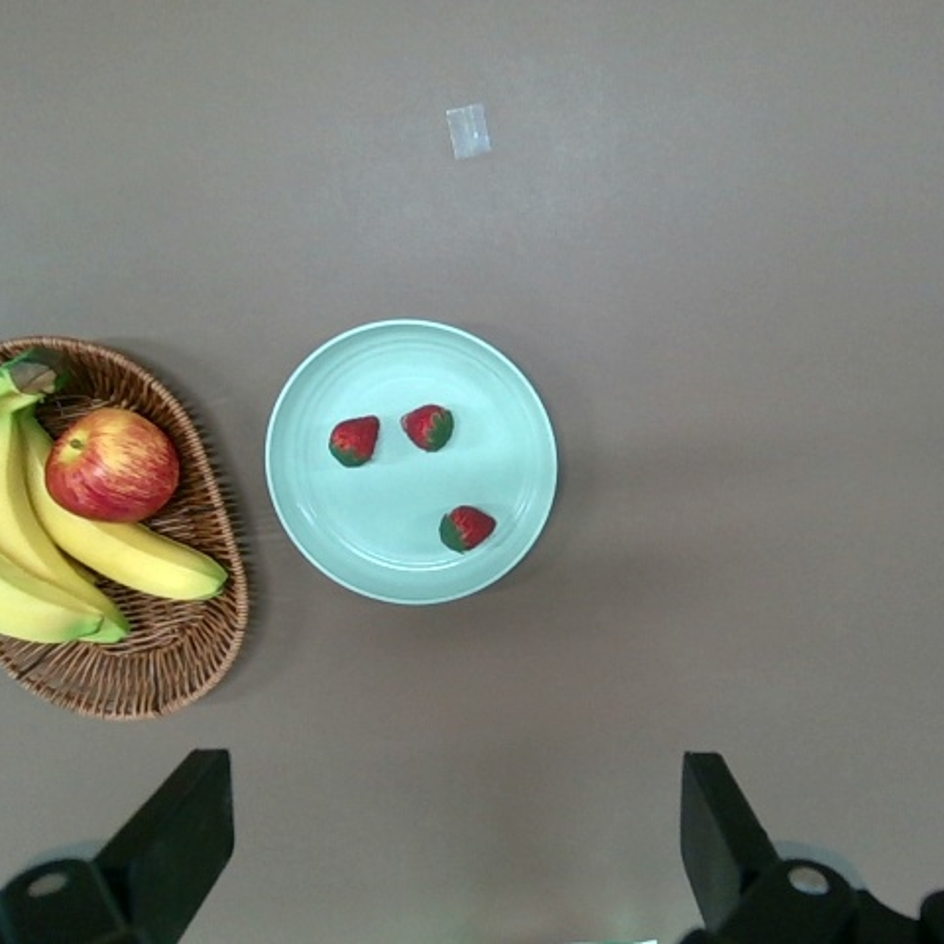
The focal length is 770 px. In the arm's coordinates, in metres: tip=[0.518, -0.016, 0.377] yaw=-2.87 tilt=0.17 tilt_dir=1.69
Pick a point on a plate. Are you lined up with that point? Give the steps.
Plate: pixel (388, 541)
Spot straight below the gripper: (506, 430)
Gap right in the picture ≈ -0.086 m
Gap up in the picture ≈ -0.080 m
Picture right, in the arm's axes = (cos(yaw), sin(yaw)) = (cos(-2.87), sin(-2.87)) = (-0.963, -0.268)
Picture up, in the arm's axes = (-sin(yaw), cos(yaw)) = (0.268, -0.963)
Move = gap right × picture right + gap up × picture up = -0.086 × (-0.963, -0.268) + (-0.080) × (0.268, -0.963) = (0.061, 0.100) m
Target = tip + move = (0.518, -0.016) + (0.061, 0.100) = (0.579, 0.084) m
Distance to move = √(0.061² + 0.100²) = 0.117 m
Lined up (within 0.02 m)? 0.117 ≥ 0.02, so no
